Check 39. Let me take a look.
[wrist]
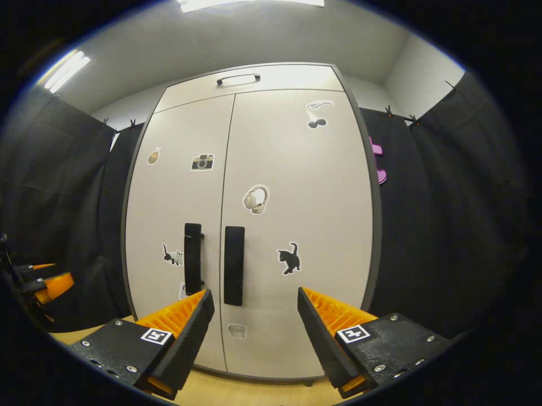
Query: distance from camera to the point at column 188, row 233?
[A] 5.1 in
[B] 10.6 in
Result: B
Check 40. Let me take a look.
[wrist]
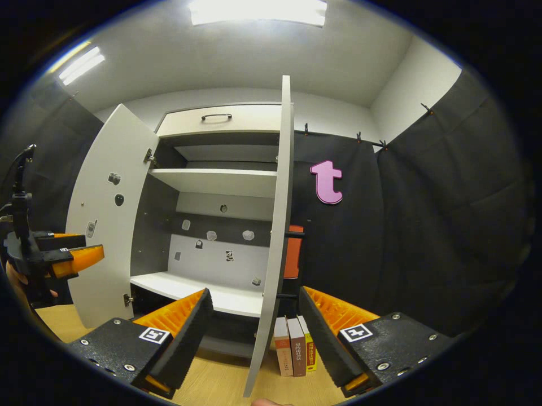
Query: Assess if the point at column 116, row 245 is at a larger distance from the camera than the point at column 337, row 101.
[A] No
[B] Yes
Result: A
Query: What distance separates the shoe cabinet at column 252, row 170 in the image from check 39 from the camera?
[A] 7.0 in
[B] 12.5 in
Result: B
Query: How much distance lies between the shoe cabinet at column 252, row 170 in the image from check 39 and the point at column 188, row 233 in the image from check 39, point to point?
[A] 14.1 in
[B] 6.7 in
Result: B
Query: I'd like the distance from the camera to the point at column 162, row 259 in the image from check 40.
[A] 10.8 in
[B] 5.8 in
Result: A
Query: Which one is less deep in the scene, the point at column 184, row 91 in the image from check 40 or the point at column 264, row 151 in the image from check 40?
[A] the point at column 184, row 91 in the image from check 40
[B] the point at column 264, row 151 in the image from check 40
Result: B
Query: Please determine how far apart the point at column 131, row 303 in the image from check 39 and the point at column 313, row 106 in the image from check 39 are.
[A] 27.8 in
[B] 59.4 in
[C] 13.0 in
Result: A
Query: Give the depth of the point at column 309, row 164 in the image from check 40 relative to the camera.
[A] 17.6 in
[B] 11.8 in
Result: A
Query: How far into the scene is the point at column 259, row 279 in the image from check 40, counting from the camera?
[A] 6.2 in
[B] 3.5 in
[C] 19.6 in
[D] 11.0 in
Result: D
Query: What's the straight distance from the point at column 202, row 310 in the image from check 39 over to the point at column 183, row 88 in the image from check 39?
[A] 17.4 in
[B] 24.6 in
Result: B
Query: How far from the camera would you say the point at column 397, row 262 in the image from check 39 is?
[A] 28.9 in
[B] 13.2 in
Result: A
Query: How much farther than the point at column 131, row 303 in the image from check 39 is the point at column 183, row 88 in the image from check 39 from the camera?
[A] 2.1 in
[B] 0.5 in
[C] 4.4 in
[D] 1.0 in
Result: C
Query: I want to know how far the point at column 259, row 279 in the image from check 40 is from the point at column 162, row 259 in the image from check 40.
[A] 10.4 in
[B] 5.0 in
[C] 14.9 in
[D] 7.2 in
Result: D
